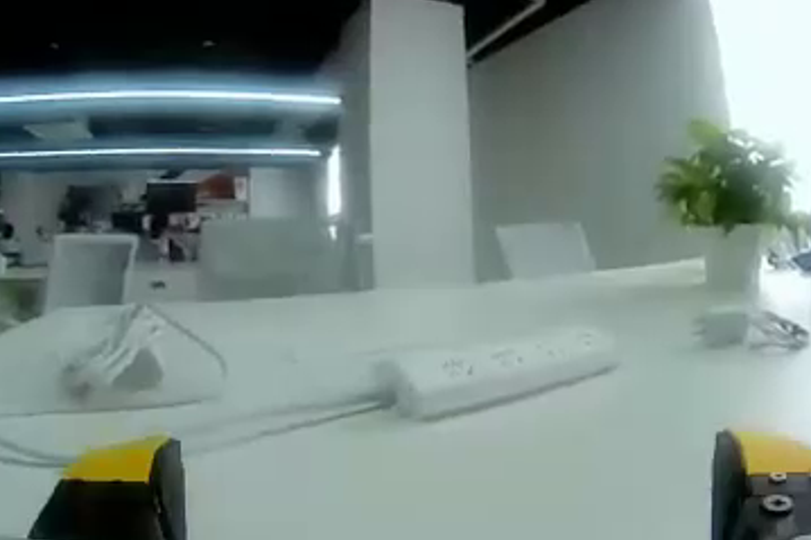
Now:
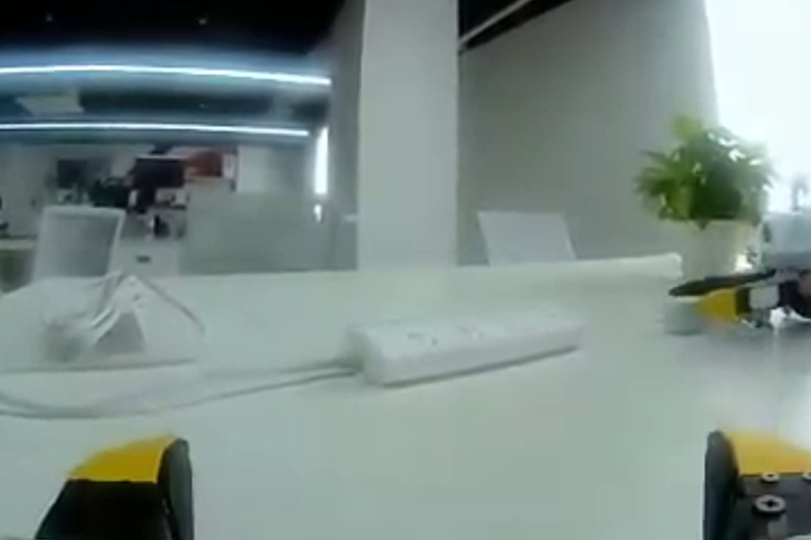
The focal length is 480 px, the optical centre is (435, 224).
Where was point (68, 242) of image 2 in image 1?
[81, 271]
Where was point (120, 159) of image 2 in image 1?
[132, 184]
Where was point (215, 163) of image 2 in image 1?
[227, 186]
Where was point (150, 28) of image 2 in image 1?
[156, 53]
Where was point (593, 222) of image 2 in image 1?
[609, 230]
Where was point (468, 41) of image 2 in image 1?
[476, 54]
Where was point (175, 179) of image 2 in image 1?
[187, 203]
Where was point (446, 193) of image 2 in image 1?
[460, 207]
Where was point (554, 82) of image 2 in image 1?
[564, 91]
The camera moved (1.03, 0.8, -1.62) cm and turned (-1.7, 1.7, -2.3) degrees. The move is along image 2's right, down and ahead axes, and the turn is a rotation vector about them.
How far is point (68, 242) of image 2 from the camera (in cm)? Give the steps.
Match in image 1: (81, 271)
Lens distortion: too large to triangulate
Depth: about 136.6 cm
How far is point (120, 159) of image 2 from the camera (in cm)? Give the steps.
Match in image 1: (132, 184)
Lens distortion: too large to triangulate
Depth: about 410.3 cm
